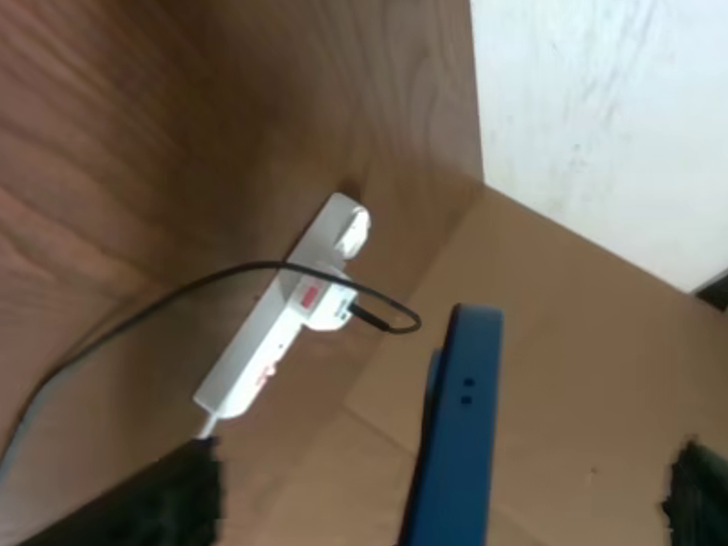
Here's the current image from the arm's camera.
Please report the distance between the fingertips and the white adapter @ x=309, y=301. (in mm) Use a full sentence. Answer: Right now, the white adapter @ x=309, y=301 is 387 mm from the gripper tips.
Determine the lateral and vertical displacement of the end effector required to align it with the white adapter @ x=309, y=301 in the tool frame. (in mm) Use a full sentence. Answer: To center the white adapter @ x=309, y=301 on the tool axis, the gripper moves 113 mm left and 157 mm down.
